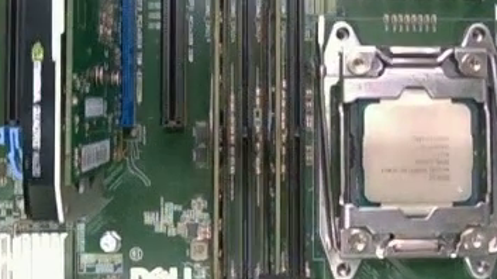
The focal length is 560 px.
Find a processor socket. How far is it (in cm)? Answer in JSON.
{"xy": [413, 162], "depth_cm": 21.9}
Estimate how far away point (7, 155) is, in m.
0.222
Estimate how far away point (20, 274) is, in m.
0.211
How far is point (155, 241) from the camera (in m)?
0.223
